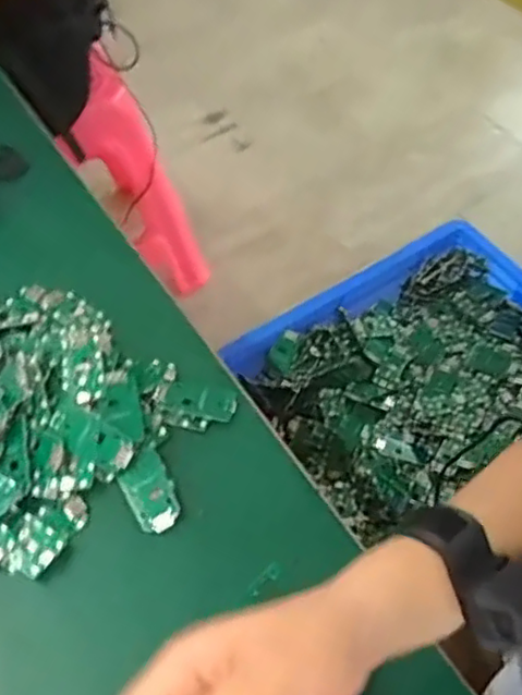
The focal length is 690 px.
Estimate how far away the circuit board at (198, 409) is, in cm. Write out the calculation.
Endpoints: (161, 401), (235, 413)
Actual size ≈ 5.9 cm
Size in pixels = √((235 − 161)² + (413 − 401)²) = 75 px
Distance = focal length × actual size ÷ size in pixels = 690 × 5.9 ÷ 75 = 54.3 cm
